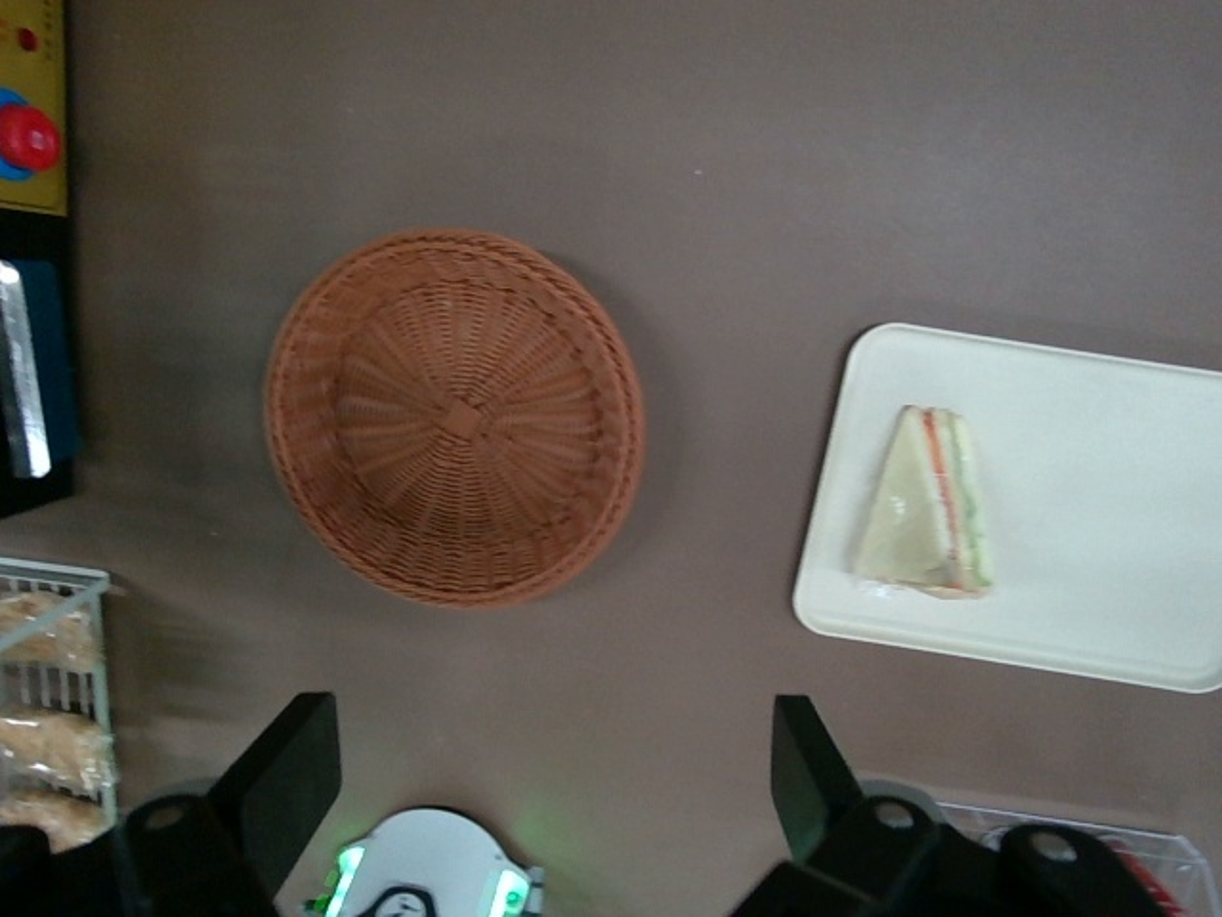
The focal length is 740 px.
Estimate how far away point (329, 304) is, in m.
0.551
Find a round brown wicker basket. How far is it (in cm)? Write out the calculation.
Pixel: (455, 421)
Endpoints: (266, 418), (642, 418)
Size in the image = 642 - 266 = 376 px
Real size ≈ 29.1 cm
Distance = focal length × real size / size in the image = 740 × 29.1 / 376 = 57.3 cm
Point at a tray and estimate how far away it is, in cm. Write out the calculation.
Pixel: (1100, 482)
Endpoints: (1004, 661), (1052, 348)
Size in the image = √((1052 - 1004)² + (661 - 348)²) = 317 px
Real size ≈ 26.6 cm
Distance = focal length × real size / size in the image = 740 × 26.6 / 317 = 62.1 cm
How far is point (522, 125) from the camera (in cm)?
54.9
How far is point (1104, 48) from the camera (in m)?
0.508
